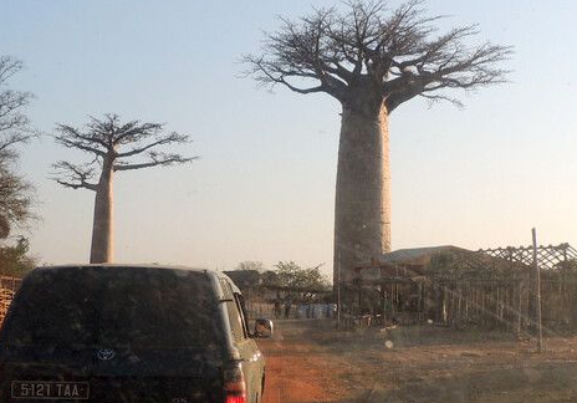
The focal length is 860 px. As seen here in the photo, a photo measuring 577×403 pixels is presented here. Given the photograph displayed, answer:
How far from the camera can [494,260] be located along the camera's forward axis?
2588cm

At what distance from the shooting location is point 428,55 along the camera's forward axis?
38316 millimetres

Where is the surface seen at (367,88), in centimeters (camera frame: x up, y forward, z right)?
(498, 3852, 346)

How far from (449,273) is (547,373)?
13.9 metres

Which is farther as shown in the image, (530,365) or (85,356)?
(530,365)

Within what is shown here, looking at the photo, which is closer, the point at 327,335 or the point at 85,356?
the point at 85,356

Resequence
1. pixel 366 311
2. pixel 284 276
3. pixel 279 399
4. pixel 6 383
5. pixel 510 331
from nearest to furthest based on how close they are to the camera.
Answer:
pixel 6 383, pixel 279 399, pixel 510 331, pixel 366 311, pixel 284 276

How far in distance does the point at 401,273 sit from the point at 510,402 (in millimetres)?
22170

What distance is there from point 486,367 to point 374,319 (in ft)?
50.3

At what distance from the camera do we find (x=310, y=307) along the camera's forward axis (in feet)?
129

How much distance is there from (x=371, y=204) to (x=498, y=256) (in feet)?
41.3

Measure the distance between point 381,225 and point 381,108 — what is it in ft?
17.0

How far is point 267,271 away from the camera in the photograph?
55.4 meters

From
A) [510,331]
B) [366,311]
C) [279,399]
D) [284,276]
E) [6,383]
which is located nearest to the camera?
[6,383]

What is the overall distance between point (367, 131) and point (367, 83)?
2266 millimetres

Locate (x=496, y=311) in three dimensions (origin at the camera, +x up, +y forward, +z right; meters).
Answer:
(-3.04, 24.48, 5.73)

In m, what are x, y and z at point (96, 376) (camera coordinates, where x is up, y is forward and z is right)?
(-1.03, 5.00, -1.13)

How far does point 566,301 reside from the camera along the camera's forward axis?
23.9 metres

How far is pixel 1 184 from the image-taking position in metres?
32.9

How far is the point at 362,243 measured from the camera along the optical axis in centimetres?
3720

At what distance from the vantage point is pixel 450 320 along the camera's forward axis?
86.1ft

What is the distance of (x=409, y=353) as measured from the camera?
1878cm

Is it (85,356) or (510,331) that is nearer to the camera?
(85,356)
